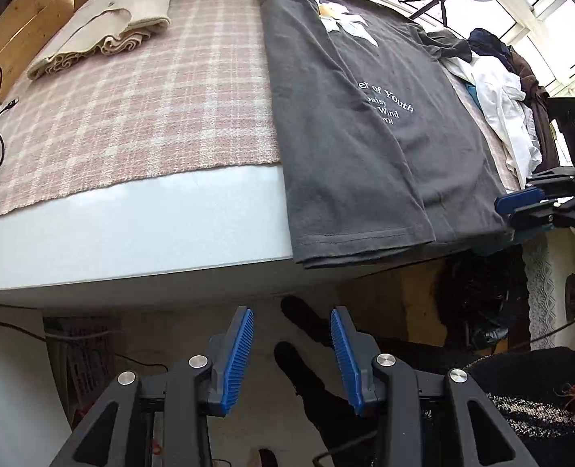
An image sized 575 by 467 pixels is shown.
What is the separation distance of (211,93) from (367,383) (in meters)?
0.253

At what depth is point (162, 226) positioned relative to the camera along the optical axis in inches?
6.44

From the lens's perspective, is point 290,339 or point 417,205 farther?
point 290,339

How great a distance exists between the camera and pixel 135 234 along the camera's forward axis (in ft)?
0.513

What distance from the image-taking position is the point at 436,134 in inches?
10.76

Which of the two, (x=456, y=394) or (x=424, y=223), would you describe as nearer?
(x=456, y=394)

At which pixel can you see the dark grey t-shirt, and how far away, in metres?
(361,134), 0.231 metres

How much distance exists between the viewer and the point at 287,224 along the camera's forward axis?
0.189 metres

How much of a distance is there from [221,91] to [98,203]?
153 mm

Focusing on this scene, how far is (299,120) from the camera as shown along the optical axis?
217mm

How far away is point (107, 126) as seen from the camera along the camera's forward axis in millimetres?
173

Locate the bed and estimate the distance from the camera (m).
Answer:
[134, 223], 0.158 m

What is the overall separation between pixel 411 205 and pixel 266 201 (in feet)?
0.457

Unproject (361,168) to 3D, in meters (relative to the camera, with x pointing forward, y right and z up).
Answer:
(0.217, 0.067, 0.060)

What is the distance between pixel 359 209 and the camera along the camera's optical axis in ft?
0.667

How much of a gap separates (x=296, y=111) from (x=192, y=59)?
0.472 ft

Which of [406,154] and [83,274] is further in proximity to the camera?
[406,154]

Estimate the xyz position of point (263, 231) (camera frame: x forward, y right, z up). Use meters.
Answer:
(0.182, -0.018, 0.002)

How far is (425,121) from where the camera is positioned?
27.5 cm
